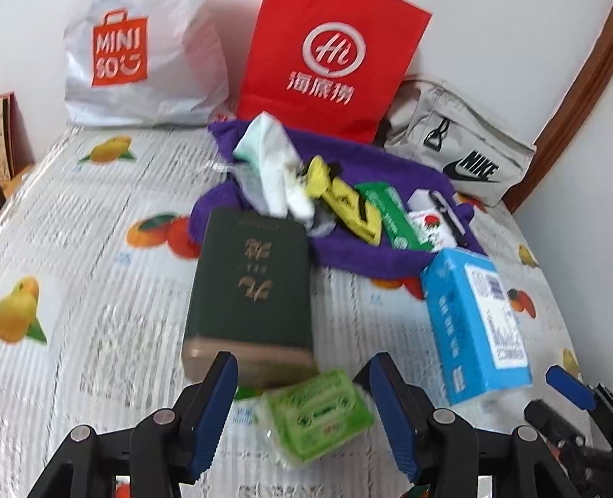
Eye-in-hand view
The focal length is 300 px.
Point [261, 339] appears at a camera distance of 164mm.
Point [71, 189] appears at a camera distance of 259mm.
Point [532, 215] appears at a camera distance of 643mm.
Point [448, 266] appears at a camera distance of 277mm.
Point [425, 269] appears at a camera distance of 316mm.
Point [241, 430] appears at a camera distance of 175mm.
